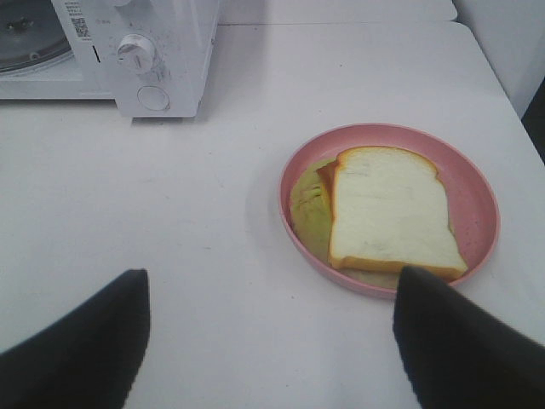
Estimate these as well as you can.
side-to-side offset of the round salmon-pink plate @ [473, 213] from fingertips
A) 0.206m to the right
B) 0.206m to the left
A) 0.206m to the right
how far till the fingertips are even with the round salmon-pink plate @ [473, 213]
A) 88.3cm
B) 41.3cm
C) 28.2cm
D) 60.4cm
C) 28.2cm
